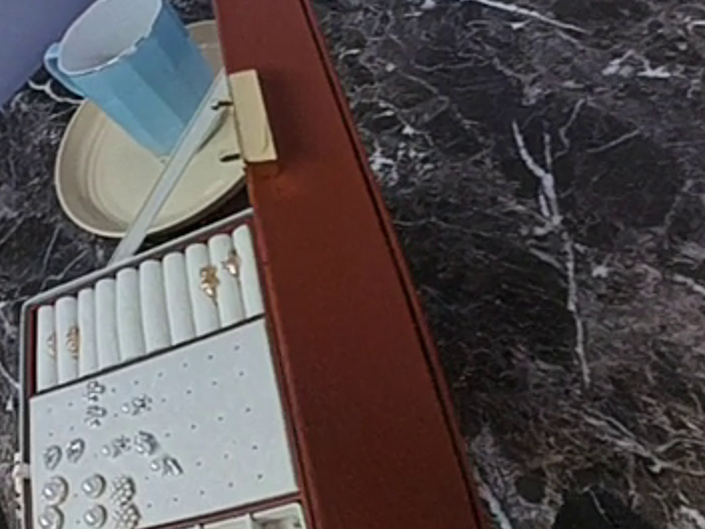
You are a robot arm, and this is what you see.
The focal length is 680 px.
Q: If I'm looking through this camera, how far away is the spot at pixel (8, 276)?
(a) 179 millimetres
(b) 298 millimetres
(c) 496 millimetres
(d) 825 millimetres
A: (c)
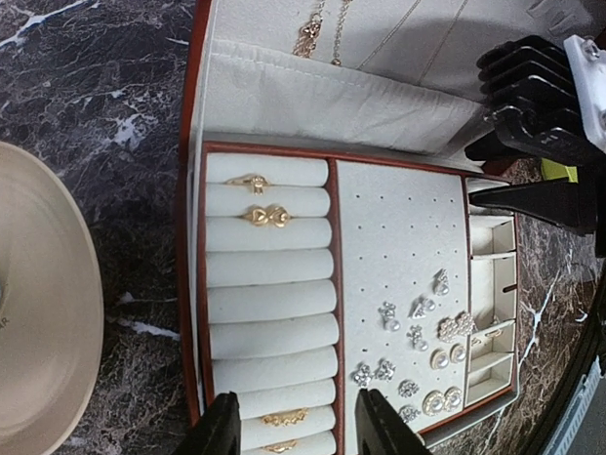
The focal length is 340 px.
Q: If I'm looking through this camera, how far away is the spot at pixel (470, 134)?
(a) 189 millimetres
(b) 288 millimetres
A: (a)
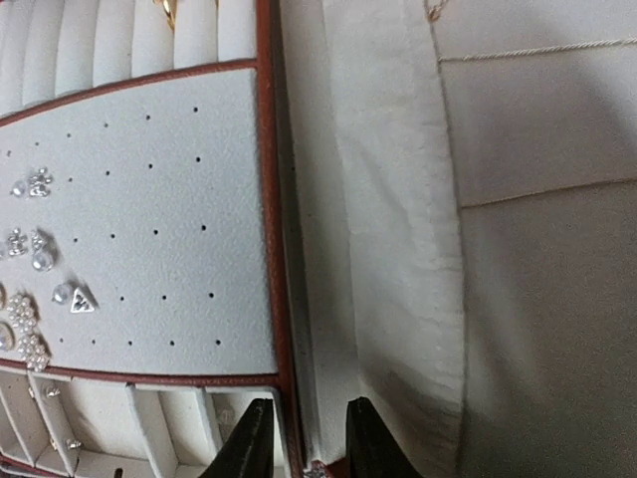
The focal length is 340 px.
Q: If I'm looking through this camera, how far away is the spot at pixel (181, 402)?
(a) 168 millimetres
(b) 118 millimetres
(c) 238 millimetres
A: (b)
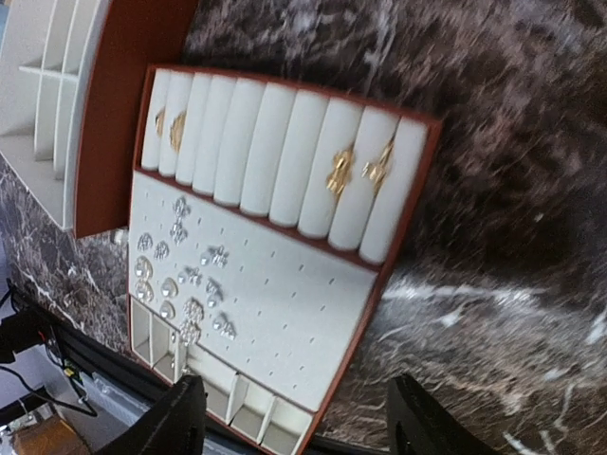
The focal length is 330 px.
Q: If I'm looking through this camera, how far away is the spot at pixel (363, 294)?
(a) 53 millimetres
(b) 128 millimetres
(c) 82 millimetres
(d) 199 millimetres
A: (b)
